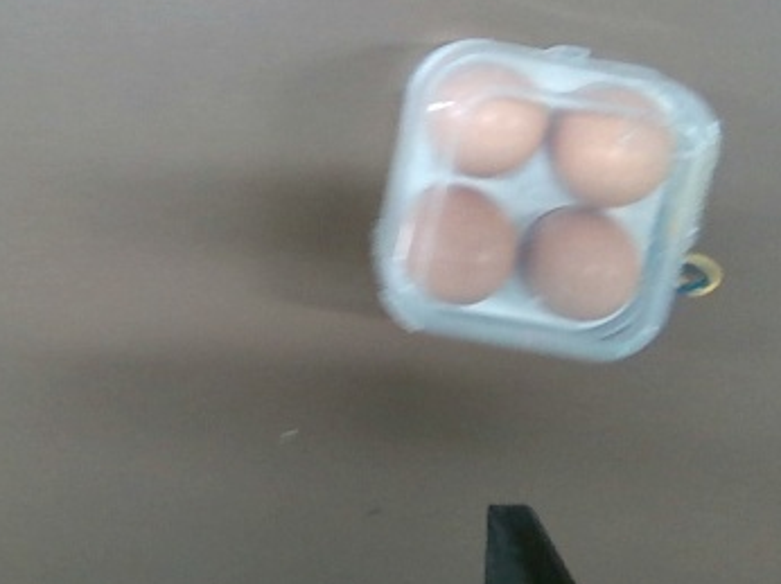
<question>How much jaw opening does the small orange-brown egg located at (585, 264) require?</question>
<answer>0.040m</answer>
